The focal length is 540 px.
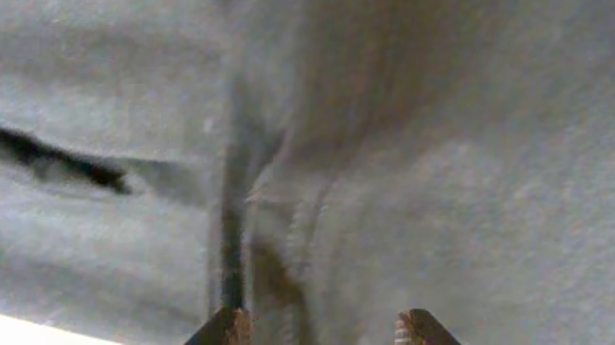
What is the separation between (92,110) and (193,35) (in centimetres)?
3.6

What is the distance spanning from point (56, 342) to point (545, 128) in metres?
0.193

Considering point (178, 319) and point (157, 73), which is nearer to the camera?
point (157, 73)

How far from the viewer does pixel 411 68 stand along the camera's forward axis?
0.475ft

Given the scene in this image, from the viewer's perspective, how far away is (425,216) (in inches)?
6.42

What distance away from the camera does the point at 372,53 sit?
0.145 m

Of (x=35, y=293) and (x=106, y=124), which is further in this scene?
(x=35, y=293)

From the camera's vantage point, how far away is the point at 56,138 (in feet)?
0.525

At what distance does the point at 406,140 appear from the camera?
0.500 feet

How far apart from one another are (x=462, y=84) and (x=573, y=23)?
3.3 centimetres

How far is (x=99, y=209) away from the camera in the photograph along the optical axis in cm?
17.7

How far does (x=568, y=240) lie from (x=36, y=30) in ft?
0.553

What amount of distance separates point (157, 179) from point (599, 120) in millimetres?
132

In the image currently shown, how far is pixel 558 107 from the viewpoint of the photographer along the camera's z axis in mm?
147

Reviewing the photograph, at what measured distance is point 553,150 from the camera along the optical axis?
15.1cm

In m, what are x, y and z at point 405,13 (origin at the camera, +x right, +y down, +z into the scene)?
(0.026, -0.042, 0.139)

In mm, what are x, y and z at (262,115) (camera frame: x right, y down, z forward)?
(-13, -17, 155)

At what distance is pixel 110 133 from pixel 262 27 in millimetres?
54

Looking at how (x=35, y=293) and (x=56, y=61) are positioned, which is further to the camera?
(x=35, y=293)

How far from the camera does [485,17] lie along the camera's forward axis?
0.450 ft

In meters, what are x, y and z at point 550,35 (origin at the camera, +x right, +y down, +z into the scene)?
(0.065, -0.037, 0.139)
